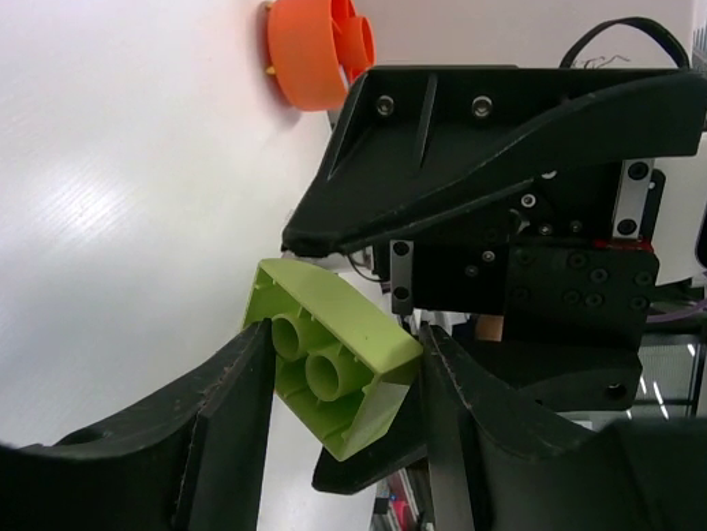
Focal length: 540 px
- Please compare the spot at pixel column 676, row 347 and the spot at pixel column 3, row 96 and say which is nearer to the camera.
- That's the spot at pixel column 3, row 96.
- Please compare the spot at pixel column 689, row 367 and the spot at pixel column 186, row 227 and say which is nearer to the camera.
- That's the spot at pixel column 186, row 227.
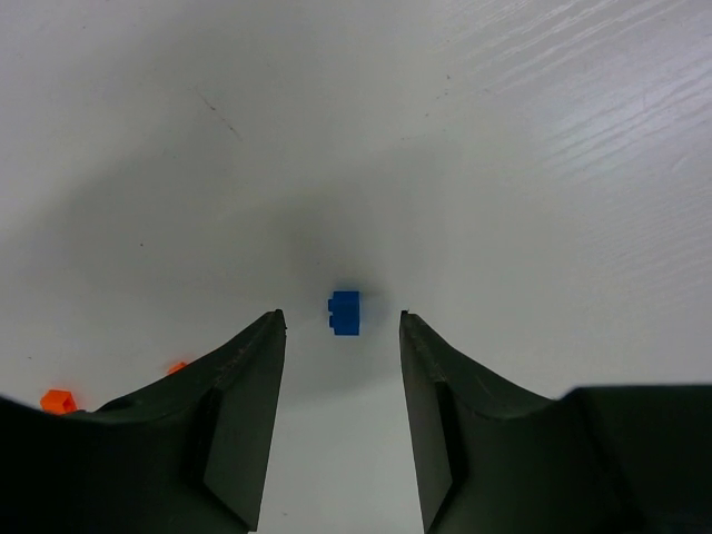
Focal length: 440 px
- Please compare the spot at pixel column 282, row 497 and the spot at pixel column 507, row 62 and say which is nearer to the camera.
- That's the spot at pixel column 507, row 62.
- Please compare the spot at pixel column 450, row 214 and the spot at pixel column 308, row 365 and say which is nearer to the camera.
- That's the spot at pixel column 450, row 214.
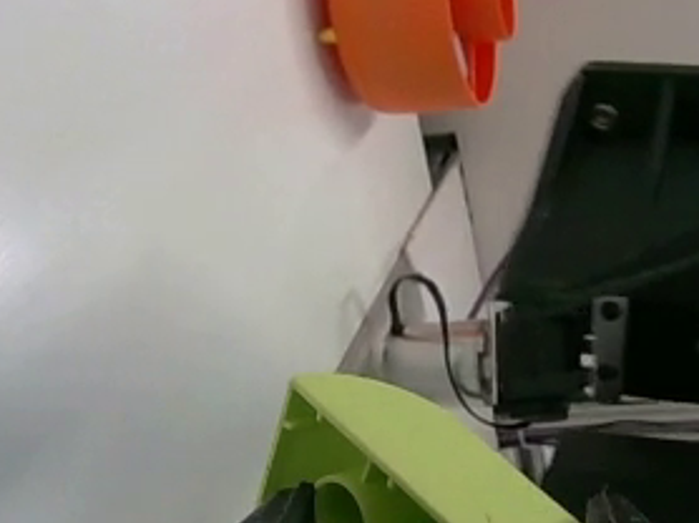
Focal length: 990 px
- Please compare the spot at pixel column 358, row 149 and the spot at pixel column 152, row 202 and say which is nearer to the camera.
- That's the spot at pixel column 152, row 202.
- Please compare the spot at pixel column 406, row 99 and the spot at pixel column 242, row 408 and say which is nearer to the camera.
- That's the spot at pixel column 242, row 408.
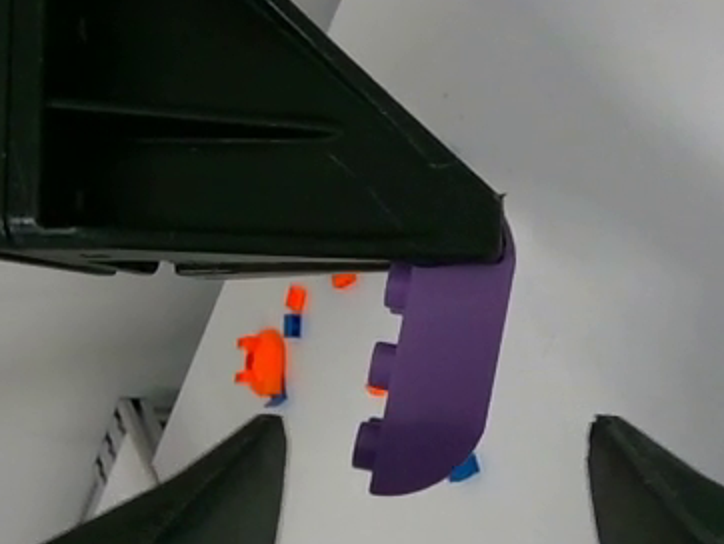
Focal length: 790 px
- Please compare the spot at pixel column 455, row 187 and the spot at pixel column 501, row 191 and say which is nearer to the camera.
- That's the spot at pixel column 455, row 187.
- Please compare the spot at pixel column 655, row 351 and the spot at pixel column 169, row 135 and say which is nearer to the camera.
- That's the spot at pixel column 169, row 135.
